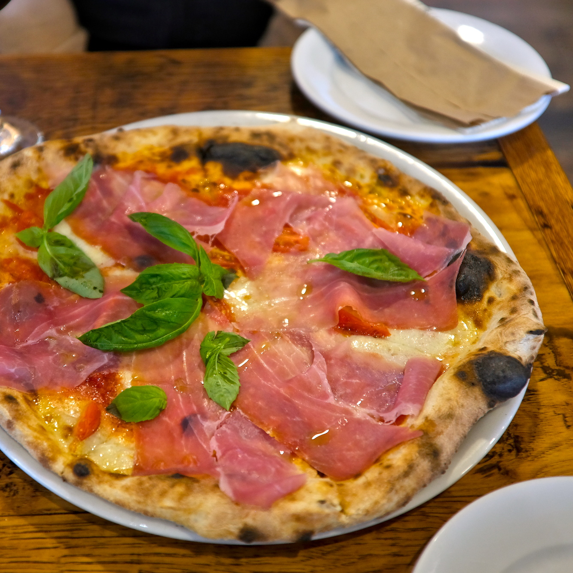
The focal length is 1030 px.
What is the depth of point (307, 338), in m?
0.508
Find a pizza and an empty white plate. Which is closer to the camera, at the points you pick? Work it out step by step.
Pizza: pixel (247, 333), depth ≈ 51.0 cm
Empty white plate: pixel (388, 108), depth ≈ 66.9 cm
Depths: 51.0 < 66.9
Answer: pizza
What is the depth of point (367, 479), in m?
0.442
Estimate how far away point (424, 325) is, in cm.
51.5
